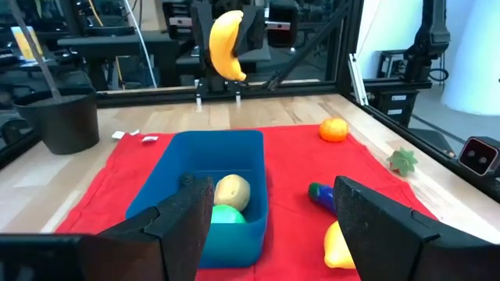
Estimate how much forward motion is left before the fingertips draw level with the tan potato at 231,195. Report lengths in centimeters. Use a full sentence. The along-axis distance from the fingertips to the tan potato at 231,195 works out to 15.6 centimeters.
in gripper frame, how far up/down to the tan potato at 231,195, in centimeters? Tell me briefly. Move 10.0 centimeters down.
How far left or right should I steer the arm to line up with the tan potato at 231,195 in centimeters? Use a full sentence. Measured sideways from the fingers, the position of the tan potato at 231,195 is 3.5 centimeters left.
